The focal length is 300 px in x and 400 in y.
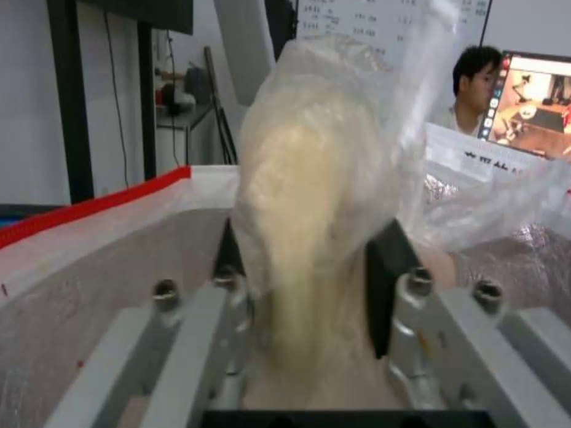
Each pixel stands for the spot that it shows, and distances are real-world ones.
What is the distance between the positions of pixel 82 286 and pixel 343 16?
265.9 cm

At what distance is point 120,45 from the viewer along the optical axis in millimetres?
1061

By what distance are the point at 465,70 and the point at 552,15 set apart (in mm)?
1446

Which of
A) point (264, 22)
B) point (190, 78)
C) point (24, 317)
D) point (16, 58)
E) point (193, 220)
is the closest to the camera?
point (24, 317)

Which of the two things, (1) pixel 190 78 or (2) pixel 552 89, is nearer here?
(2) pixel 552 89

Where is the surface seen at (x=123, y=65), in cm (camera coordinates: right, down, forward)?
(-59.5, -40.9, 109.2)

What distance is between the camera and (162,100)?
1817mm

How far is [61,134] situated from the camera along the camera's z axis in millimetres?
791

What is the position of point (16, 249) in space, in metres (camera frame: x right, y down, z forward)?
(-0.149, 0.015, 0.164)

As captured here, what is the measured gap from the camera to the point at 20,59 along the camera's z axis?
658mm

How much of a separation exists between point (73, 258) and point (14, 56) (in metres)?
0.70

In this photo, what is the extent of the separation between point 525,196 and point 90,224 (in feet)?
0.87

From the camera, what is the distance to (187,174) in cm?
25.6

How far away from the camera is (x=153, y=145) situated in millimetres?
1293

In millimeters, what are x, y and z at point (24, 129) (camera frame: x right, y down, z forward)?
(-597, -146, 679)

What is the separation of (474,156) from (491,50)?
1.77 metres

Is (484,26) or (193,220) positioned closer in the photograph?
(193,220)

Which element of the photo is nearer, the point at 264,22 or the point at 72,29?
the point at 72,29

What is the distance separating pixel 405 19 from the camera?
7.969ft

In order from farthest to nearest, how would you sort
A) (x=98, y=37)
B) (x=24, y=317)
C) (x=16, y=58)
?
(x=98, y=37), (x=16, y=58), (x=24, y=317)

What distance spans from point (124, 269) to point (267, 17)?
1.42 metres

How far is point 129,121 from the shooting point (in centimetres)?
117.4

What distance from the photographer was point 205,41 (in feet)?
8.40
